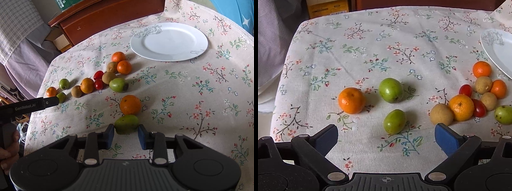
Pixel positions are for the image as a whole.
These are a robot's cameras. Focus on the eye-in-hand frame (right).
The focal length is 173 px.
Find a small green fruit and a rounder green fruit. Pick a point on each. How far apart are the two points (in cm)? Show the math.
Small green fruit: at (394, 121), depth ≈ 18.7 cm
Rounder green fruit: at (391, 90), depth ≈ 21.0 cm
Gap across the image ≈ 3.4 cm
Depth gap = 21.0 - 18.7 = 2.3 cm
Straight-line distance = sqrt(gap across the image^2 + depth gap^2) = sqrt(3.4^2 + 2.3^2) = 4.1 cm
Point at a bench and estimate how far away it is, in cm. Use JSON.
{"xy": [364, 36], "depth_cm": 32.2}
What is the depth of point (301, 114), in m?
0.20
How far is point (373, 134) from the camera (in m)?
0.20
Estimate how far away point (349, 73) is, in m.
0.26
